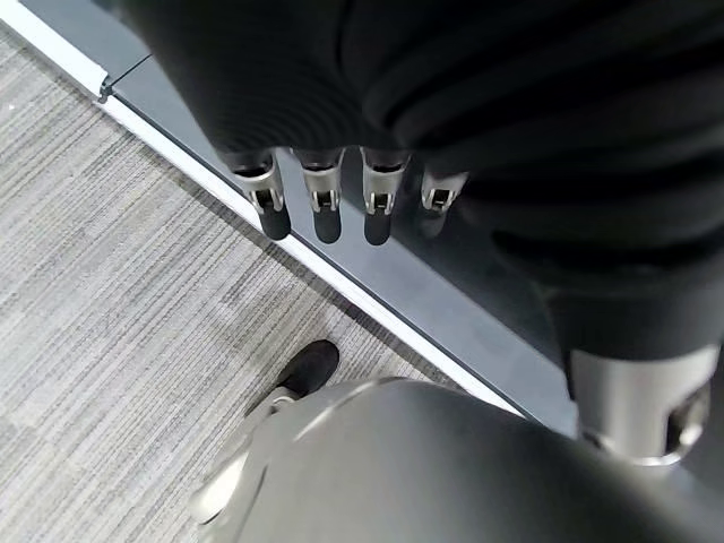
### Please identify which of the spot at pixel 93,425 and the spot at pixel 447,447 is nearest the camera. Reply in plain English.
The spot at pixel 447,447 is closer to the camera.

### The spot at pixel 668,105 — depth? (in inches) Reply in plain English.
The spot at pixel 668,105 sits about 2.0 in away.

### From where this photo was taken, how far away is the spot at pixel 627,309? (in inches) Reply in plain English.
Roughly 2.9 in from the viewpoint.

### Looking at this photo, what's the depth of the spot at pixel 421,91? (in inches) Reply in plain English.
Somewhere near 2.6 in.

### Would you say the spot at pixel 566,152 lies more than 2 in from where the camera is? Return a boolean.
true

### Is the spot at pixel 699,269 nearer than 4 in to the camera or not? Return a boolean.
true

